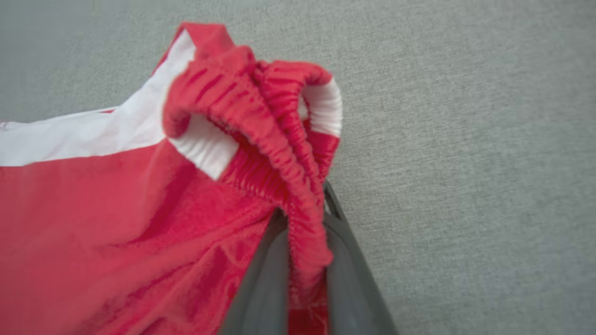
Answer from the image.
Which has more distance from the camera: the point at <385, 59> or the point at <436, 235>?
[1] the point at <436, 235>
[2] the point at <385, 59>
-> [2]
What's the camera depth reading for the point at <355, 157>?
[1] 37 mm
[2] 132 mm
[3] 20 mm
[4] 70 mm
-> [2]
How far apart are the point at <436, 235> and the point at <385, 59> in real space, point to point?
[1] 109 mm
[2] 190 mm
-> [1]
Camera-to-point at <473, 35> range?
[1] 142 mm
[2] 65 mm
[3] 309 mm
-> [1]
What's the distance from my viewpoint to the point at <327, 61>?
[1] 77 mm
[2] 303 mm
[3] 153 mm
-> [3]
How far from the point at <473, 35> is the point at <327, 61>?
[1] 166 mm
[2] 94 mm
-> [2]
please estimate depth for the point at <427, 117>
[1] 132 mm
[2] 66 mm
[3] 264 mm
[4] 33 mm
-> [1]
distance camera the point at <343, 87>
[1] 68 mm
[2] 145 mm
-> [2]
